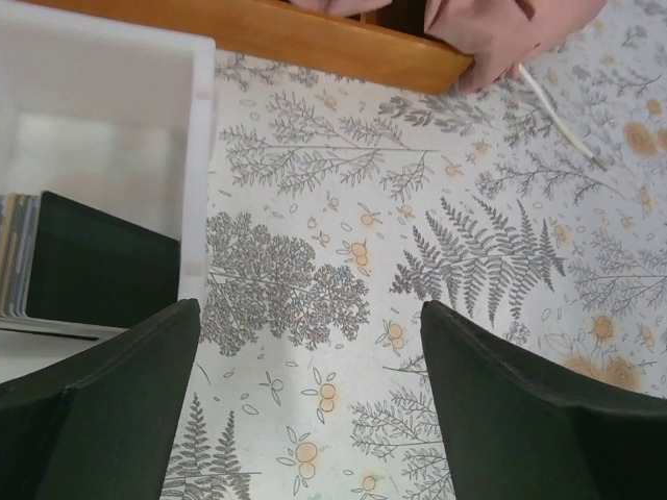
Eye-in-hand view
What's the camera depth reading for the surface at x=650, y=49?
Maybe 19.7 in.
Let me check the distance from the surface at x=478, y=277 to the surface at x=650, y=49.
Straight line: 14.9 in.
The surface at x=621, y=75 closer than 30 in to the lens?
yes
Quick one: depth of the surface at x=167, y=379?
I'd say 4.6 in.
How far do you reckon the surface at x=55, y=367 is from the surface at x=167, y=379?
1.3 in or so.
